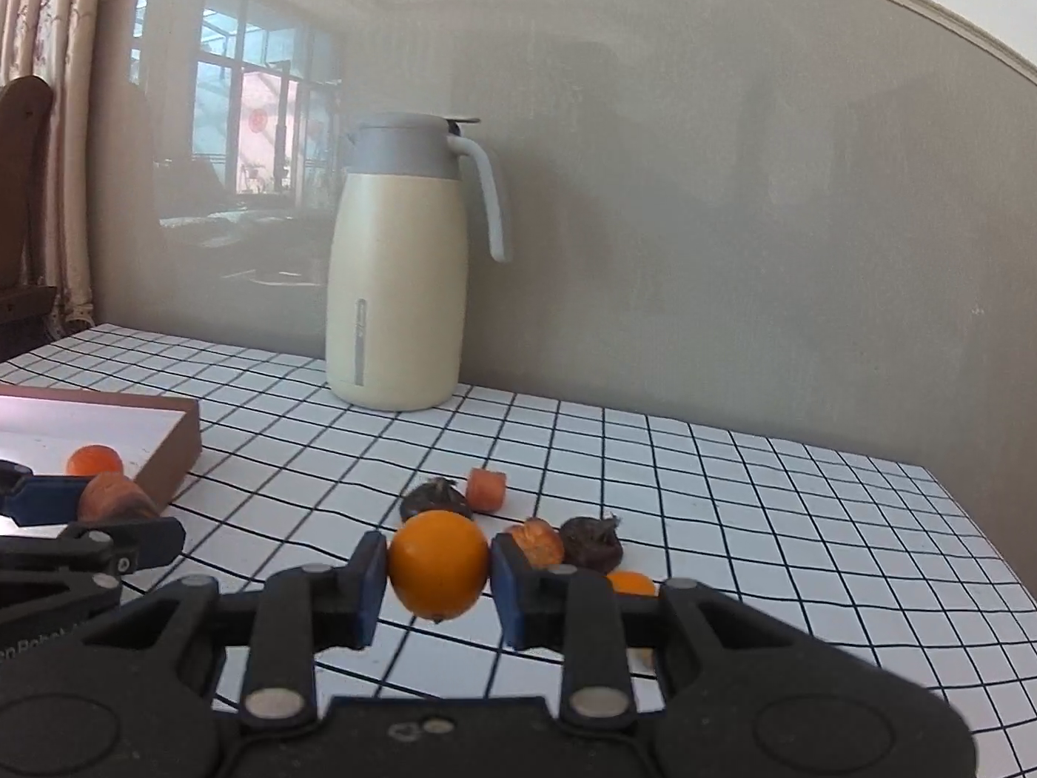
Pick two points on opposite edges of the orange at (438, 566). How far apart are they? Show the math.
Physical size ≈ 2.9 cm
Opposite edges: (438, 511), (438, 621)
Apparent size = 621 − 511 = 110 px
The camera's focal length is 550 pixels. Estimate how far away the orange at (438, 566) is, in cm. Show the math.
Depth = focal length × physical size / apparent size = 550 × 2.9 / 110 = 14.5 cm
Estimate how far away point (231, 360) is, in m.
0.617
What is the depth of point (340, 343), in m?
0.507
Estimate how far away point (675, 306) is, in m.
0.537
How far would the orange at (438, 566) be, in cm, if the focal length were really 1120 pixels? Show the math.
Depth = focal length × physical size / apparent size = 1120 × 2.9 / 110 = 29.5 cm
